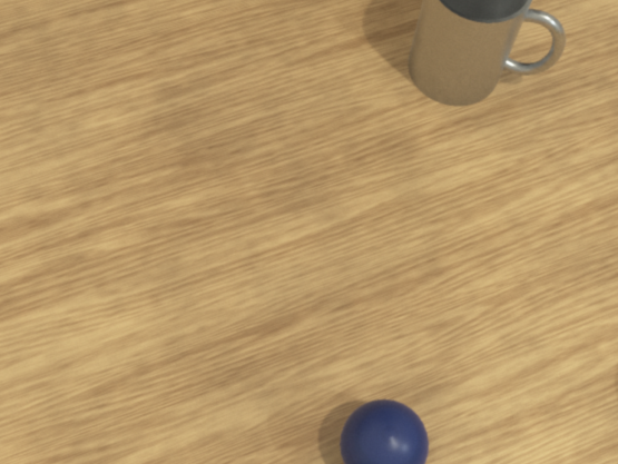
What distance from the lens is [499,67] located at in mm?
678

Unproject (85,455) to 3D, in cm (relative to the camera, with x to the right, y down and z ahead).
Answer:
(-14.6, 14.7, 57.8)

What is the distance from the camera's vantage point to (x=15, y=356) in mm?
603

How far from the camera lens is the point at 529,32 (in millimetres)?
745

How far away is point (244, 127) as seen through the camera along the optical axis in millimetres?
690

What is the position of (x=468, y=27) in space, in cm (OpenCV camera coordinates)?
(11.3, -14.5, 62.1)

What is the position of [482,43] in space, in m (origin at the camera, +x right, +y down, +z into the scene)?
(0.126, -0.136, 0.636)

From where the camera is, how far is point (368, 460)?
53.6 centimetres

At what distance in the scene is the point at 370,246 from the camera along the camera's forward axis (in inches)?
25.67

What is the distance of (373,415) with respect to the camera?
546 mm

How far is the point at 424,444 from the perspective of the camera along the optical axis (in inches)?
21.54

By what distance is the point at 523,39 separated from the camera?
0.741 metres
